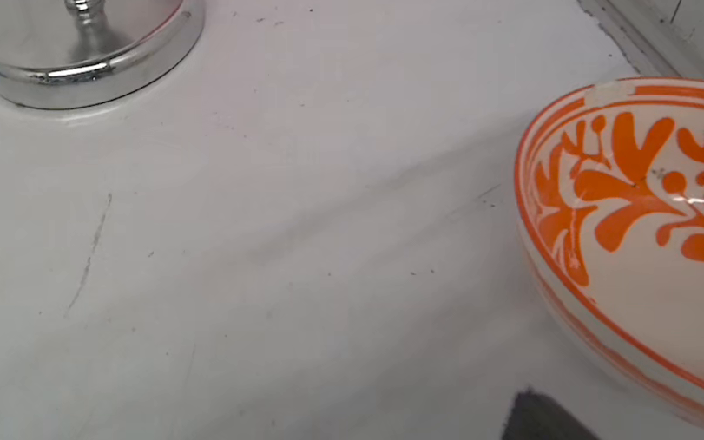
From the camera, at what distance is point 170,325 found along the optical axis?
9.26 inches

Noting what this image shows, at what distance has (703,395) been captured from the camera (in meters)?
0.179

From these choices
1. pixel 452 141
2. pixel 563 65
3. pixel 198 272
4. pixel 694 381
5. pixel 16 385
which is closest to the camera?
pixel 694 381

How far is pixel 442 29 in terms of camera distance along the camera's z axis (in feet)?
1.202

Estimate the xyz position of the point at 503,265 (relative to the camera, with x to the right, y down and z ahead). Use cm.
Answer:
(5.7, 1.5, 26.4)

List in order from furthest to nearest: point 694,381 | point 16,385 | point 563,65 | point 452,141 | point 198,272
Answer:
point 563,65 → point 452,141 → point 198,272 → point 16,385 → point 694,381

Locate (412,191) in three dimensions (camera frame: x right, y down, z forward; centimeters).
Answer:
(2.5, -1.4, 28.5)

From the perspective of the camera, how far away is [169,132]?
301 millimetres

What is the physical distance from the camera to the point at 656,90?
242mm

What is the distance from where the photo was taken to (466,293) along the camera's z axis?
0.254 m

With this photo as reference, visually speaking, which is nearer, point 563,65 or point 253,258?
point 253,258

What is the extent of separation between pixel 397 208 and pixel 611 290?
0.083 m

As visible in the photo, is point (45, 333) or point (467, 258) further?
point (467, 258)

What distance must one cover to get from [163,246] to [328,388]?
91 mm

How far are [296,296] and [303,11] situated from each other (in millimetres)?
202

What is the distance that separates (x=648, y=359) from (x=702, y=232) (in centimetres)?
9.2

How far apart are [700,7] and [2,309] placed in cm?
41.8

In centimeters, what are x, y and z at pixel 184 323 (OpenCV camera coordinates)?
(-6.8, 3.8, 23.6)

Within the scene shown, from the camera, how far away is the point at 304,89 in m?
0.327

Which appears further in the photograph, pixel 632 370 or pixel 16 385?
pixel 16 385

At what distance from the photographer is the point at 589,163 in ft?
0.814

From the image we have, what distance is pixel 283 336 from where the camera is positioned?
0.236m

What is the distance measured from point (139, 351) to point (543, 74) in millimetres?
250
